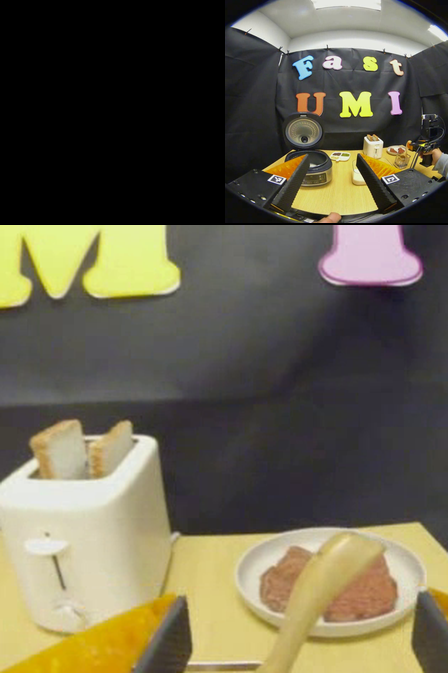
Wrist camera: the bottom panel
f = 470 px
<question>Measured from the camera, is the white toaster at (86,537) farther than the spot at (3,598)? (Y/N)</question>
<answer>N</answer>
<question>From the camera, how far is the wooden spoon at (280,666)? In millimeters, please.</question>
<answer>Depth: 212mm.</answer>
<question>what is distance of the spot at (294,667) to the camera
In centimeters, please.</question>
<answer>Roughly 32.9cm.</answer>
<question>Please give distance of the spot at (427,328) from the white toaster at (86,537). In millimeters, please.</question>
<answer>Roughly 576mm in a straight line.</answer>
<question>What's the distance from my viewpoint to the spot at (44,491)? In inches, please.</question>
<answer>Roughly 14.0in from the viewpoint.</answer>
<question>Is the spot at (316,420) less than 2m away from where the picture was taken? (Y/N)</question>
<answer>Y</answer>
